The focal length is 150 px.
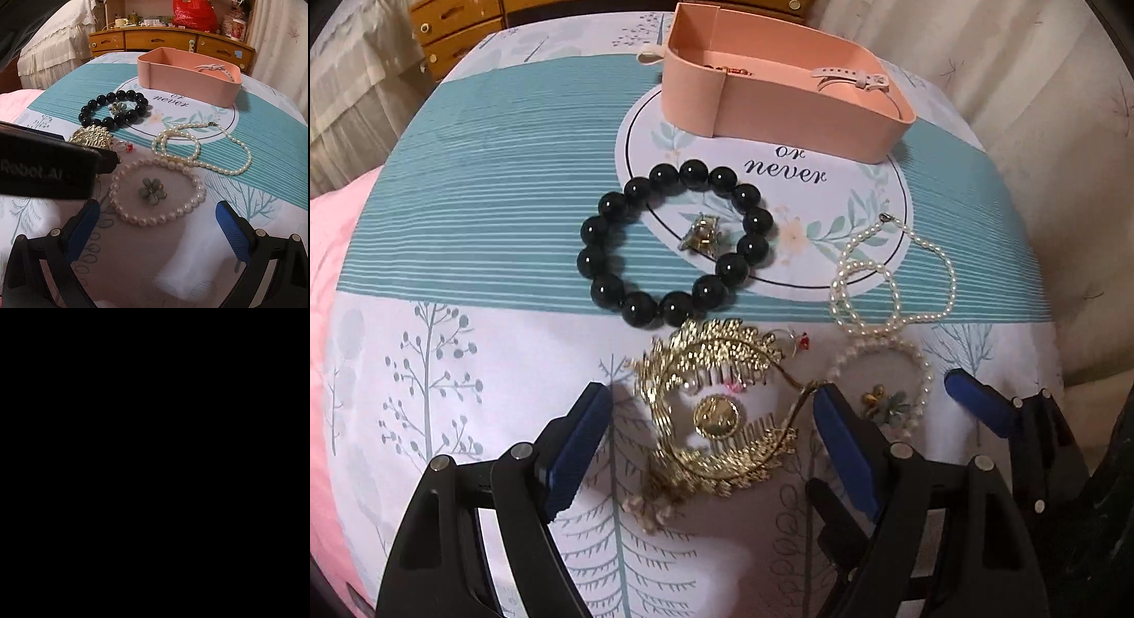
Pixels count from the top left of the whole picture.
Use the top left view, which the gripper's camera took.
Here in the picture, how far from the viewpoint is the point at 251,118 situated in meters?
0.19

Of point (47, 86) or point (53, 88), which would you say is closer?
point (53, 88)

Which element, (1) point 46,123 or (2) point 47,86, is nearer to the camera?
(1) point 46,123

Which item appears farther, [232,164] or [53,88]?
[53,88]

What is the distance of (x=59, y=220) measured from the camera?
103 millimetres

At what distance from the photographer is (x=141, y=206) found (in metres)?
0.12

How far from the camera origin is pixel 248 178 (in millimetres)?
131

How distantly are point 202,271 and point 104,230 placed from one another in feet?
0.29

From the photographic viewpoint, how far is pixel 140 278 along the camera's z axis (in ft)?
0.26

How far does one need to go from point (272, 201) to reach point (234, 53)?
92.3 centimetres

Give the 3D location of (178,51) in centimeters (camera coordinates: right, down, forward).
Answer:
(5.3, -23.0, 26.1)

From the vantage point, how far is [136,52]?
0.37m

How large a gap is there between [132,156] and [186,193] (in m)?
0.06

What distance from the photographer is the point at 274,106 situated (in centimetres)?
22.8

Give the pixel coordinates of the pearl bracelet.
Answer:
(156,192)

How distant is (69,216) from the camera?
0.11 m

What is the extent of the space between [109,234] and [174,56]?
0.34 m

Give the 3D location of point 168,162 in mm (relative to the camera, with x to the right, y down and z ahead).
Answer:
(13, 8, 138)
